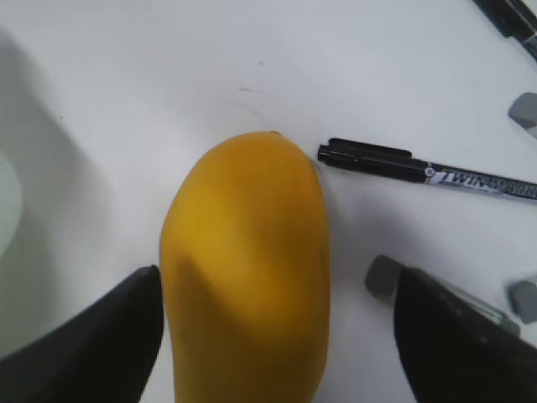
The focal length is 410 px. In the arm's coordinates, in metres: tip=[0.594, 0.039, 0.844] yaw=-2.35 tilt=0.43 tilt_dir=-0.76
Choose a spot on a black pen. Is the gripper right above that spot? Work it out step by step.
Black pen: at (351, 155)
Spot straight below the gripper: (275, 266)
Offset right in the picture ≈ 0.034 m
Offset up in the picture ≈ 0.050 m
Picture right, in the arm's axes = (cos(yaw), sin(yaw)) = (cos(-2.35), sin(-2.35)) = (-0.703, -0.711)
Picture up, in the arm's axes = (-sin(yaw), cos(yaw)) = (0.711, -0.703)
Move = offset right × picture right + offset up × picture up = 0.034 × (-0.703, -0.711) + 0.050 × (0.711, -0.703) = (0.012, -0.059) m
New position = tip + move = (0.594, 0.039) + (0.012, -0.059) = (0.606, -0.020) m
Length of the move = √(0.012² + (-0.059)²) = 0.060 m
Lined up (within 0.02 m)? 0.060 ≥ 0.02, so no
